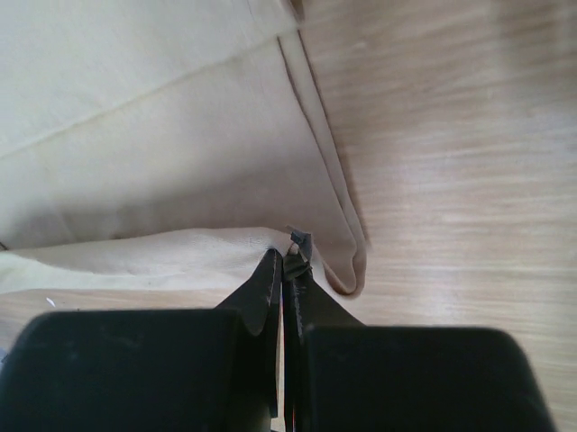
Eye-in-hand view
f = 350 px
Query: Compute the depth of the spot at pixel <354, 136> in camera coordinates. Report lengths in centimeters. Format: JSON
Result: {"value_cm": 16.5}
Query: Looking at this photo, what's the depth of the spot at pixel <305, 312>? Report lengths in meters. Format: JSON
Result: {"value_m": 0.082}
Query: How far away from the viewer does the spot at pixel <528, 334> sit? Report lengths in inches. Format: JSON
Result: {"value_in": 8.1}
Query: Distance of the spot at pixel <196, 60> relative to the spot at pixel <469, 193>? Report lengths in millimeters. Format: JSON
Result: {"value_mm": 143}
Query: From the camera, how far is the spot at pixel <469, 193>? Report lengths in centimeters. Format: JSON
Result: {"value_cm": 16.4}
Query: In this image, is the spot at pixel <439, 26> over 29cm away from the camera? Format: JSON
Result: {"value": false}
